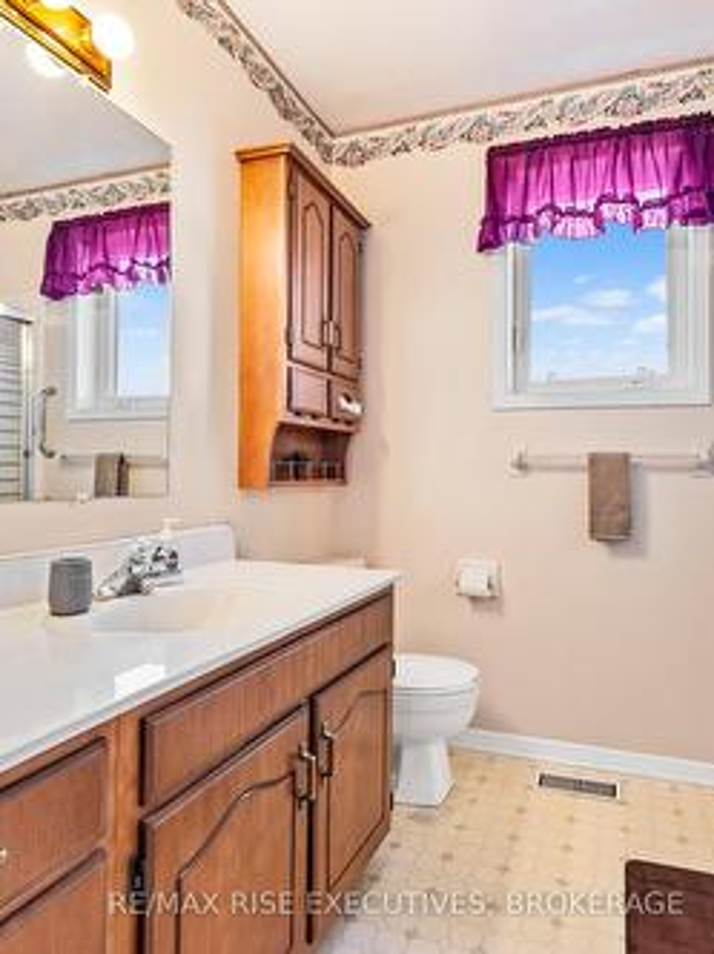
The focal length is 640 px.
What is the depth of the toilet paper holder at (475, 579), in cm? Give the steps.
Edge pixels: (455, 579), (500, 579)
Actual size ≈ 16.9 cm
Size in pixels = 500 - 455 = 45 px
Distance from the camera = focal length · actual size / size in pixels = 640 · 16.9 / 45 = 240.4 cm
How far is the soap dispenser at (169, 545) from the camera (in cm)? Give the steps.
Edge pixels: (167, 517), (171, 580)
Actual size ≈ 15.0 cm
Size in pixels = √((171 - 167)² + (580 - 517)²) = 63 px
Distance from the camera = focal length · actual size / size in pixels = 640 · 15.0 / 63 = 152.4 cm
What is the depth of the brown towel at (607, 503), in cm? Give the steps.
Edge pixels: (610, 452), (610, 543)
Actual size ≈ 32.3 cm
Size in pixels = 543 - 452 = 91 px
Distance from the camera = focal length · actual size / size in pixels = 640 · 32.3 / 91 = 227.2 cm
